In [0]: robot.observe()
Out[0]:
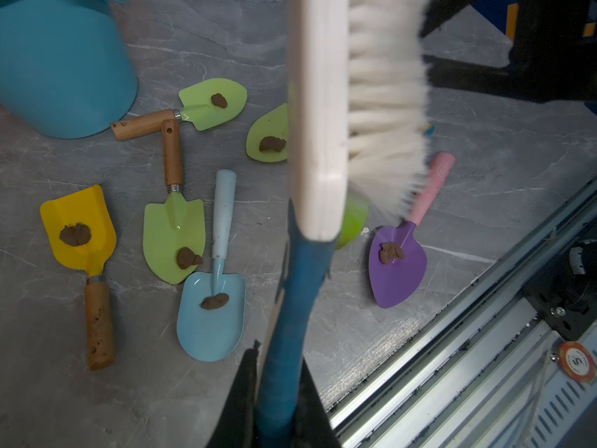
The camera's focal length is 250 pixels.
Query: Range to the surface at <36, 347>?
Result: roughly 9.4 in
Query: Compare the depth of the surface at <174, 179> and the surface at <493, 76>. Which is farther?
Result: the surface at <174, 179>
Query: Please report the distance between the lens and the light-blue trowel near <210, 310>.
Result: roughly 10.8 in
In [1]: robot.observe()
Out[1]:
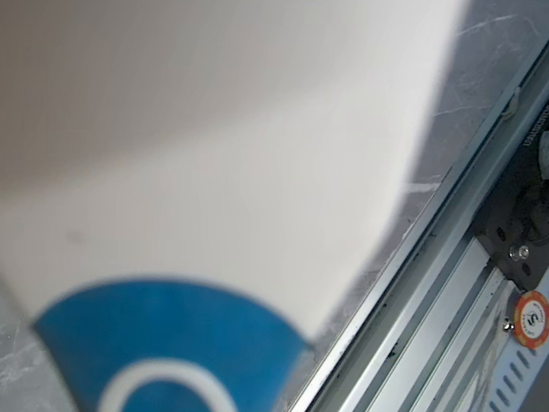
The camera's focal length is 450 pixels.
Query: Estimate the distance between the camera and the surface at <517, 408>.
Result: roughly 14.8 in
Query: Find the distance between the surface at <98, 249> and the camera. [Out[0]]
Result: roughly 10.7 in
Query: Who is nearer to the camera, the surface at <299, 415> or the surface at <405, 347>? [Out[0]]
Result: the surface at <299, 415>
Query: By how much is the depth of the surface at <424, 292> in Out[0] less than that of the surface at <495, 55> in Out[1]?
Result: 2.4 in
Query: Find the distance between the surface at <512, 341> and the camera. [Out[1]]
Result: roughly 14.8 in
